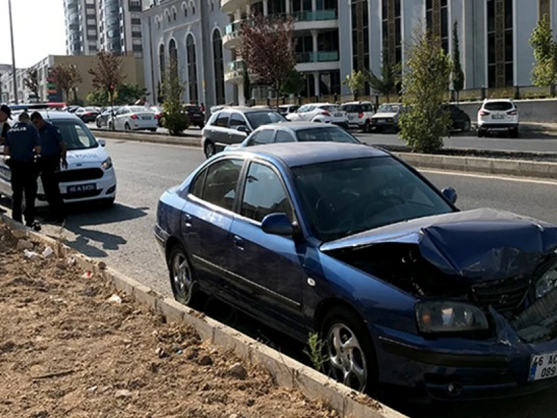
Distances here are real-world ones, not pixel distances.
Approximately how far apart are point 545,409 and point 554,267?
890 mm

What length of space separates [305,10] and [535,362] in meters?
64.1

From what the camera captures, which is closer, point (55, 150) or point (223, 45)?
point (55, 150)

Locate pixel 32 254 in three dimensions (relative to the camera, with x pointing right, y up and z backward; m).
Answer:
(-2.90, -0.54, -8.55)

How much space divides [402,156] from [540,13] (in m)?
31.4

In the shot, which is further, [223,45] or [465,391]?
[223,45]

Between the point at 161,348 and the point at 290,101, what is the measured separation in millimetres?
56601

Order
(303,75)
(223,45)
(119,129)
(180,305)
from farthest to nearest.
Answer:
(223,45), (303,75), (119,129), (180,305)

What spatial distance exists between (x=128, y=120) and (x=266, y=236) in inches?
1539

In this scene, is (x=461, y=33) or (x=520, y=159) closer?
(x=520, y=159)

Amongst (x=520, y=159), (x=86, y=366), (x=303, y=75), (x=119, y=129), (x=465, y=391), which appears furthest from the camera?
(x=303, y=75)

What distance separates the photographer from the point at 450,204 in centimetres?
557

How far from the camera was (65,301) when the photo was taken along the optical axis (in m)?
6.66

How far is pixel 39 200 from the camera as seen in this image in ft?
42.8

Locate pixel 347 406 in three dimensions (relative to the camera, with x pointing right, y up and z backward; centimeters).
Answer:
(38, -108, -391)

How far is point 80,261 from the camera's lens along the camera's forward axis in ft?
26.2

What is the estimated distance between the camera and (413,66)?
19.5m

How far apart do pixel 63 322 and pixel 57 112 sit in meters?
9.47

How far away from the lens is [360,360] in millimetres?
4370

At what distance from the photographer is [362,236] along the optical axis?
15.3ft

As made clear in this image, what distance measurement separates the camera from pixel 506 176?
51.1 feet

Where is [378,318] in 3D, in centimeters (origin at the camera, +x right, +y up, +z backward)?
(58, -64, -414)

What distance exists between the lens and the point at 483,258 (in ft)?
13.6
